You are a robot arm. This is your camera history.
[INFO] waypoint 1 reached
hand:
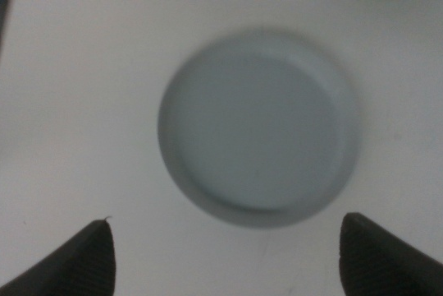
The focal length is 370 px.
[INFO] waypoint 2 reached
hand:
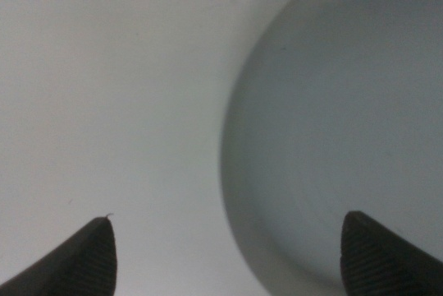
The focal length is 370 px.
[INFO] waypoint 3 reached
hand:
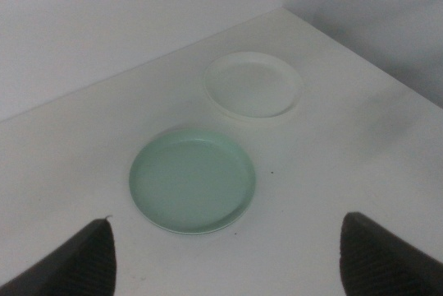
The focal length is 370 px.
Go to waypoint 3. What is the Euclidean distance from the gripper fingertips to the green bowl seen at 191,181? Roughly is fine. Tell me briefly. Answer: Around 44cm, I'd say.
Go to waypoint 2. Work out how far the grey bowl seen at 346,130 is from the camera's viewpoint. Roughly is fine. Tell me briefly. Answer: I'd estimate 18cm.
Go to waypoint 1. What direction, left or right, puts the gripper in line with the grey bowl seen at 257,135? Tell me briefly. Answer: right
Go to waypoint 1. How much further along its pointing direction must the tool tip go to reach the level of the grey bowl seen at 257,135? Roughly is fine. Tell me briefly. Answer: About 22cm, forward only.
